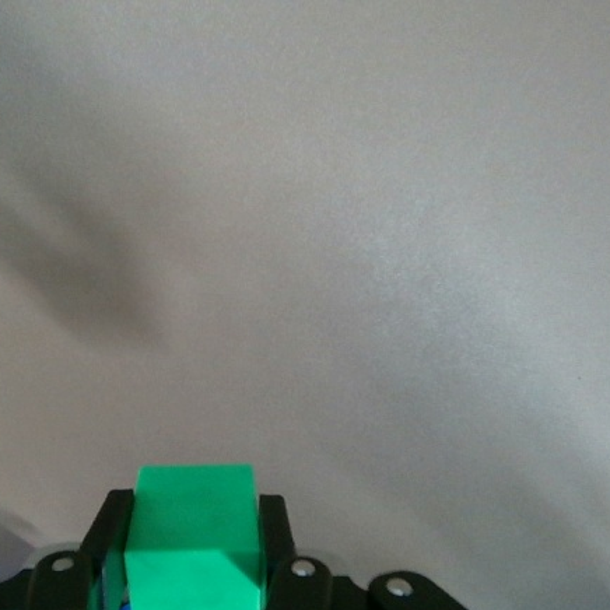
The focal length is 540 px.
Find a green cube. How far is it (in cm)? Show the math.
Location: (193, 550)
Endpoints: (123, 554), (262, 551)
Size in pixels = sqrt((262 - 123)**2 + (554 - 551)**2) = 139 px
True size ~ 3.4 cm
Depth = focal length * true size / size in pixels = 540 * 3.4 / 139 = 13.2 cm
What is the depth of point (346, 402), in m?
0.267
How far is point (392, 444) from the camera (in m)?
0.278
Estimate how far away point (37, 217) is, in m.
0.227
